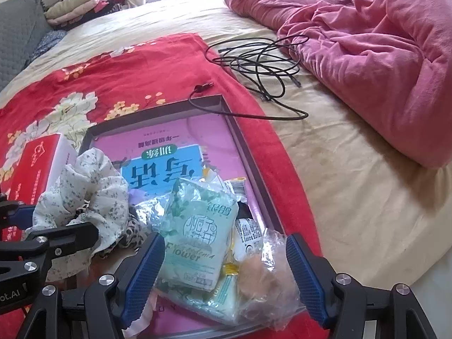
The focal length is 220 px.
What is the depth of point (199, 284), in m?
0.14
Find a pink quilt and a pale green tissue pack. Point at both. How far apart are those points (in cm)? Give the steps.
Pink quilt: at (386, 62), depth: about 23.2 cm
Pale green tissue pack: at (201, 215), depth: about 15.9 cm
Offset in the image plane: about 33.8 cm
Depth offset = 23.2 - 15.9 = 7.3 cm
Straight-line distance = sqrt(offset in the image plane^2 + depth offset^2) = sqrt(33.8^2 + 7.3^2) = 34.6 cm
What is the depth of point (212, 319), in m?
0.15
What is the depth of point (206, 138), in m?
0.30
